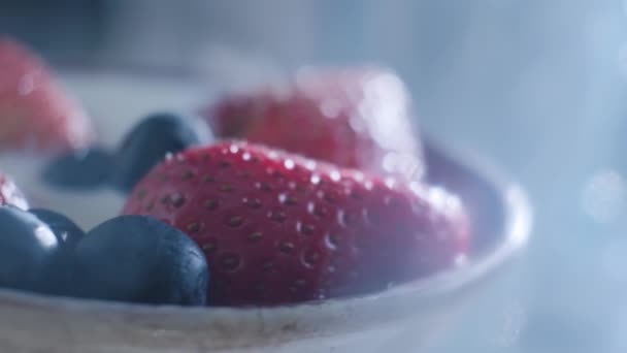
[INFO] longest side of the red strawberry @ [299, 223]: 39 millimeters
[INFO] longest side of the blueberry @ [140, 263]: 13 millimeters
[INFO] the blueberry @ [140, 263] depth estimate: 128 millimeters
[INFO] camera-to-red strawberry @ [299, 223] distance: 145 millimeters
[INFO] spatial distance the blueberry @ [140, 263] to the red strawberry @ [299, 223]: 23 millimeters
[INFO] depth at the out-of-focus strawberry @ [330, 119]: 190 millimeters
